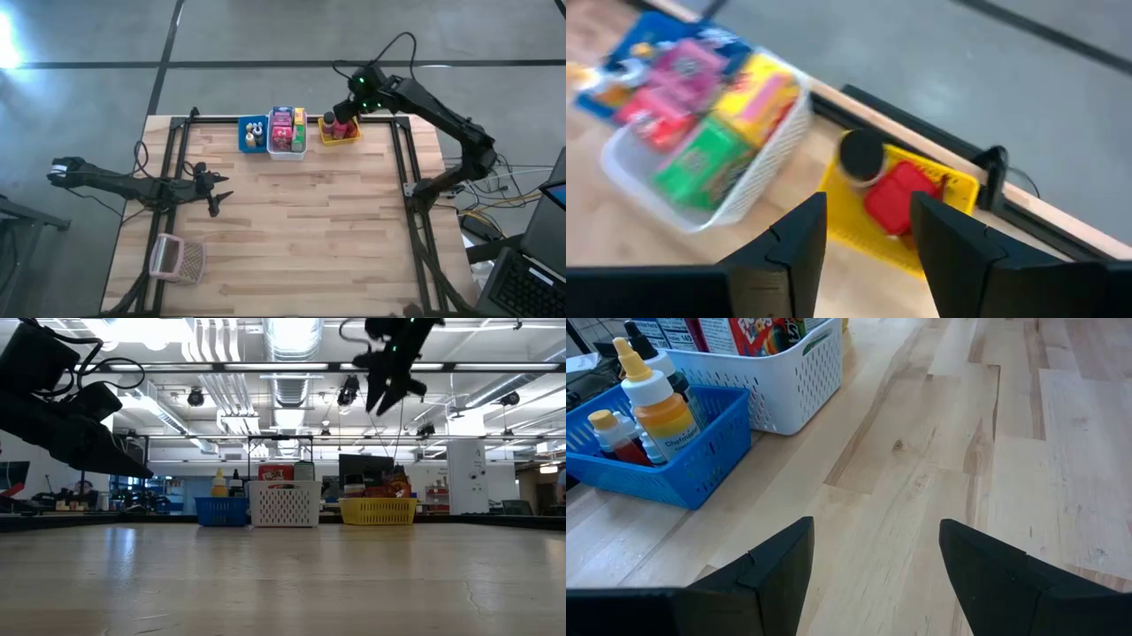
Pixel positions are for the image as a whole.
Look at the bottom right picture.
(1) Operator question: is the bottles at pixel (655, 402) to the gripper's left in this view?
Solution: yep
(2) Is the blue bin at pixel (699, 473) leftwards compared to the claw?
Solution: yep
(3) Hand frame: the bottles at pixel (655, 402)'s up/down offset from the tool axis, in metres?
Solution: up 0.039 m
(4) In the approach direction, what's the distance between the fingertips and the blue bin at pixel (699, 473), in metres?
Solution: 0.112 m
